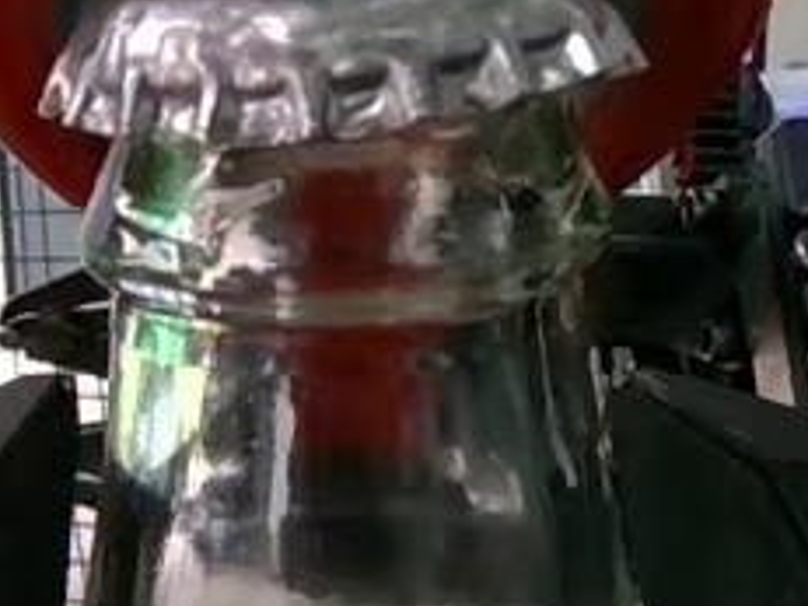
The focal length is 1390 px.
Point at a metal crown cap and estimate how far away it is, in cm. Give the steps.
Pixel: (232, 57)
Opposite edges: (54, 72), (627, 30)
Apparent span = √((627 − 54)² + (72 − 30)²) = 575 px
True span ≈ 3.3 cm
Depth = focal length × true span / apparent span = 1390 × 3.3 / 575 = 8.0 cm
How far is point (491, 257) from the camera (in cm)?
7.7
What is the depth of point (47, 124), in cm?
9.0
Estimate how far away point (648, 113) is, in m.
0.085
